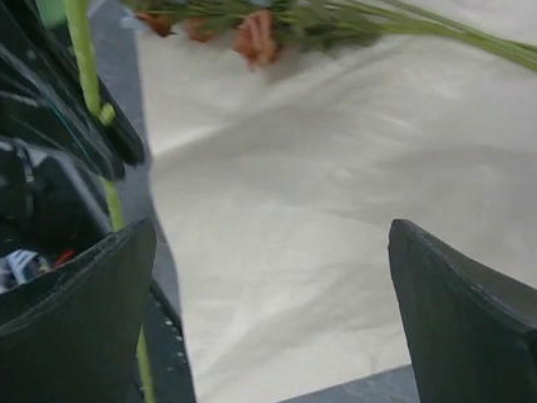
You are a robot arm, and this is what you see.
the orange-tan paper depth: 18 inches.
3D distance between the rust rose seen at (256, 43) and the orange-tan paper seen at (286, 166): 5 inches.
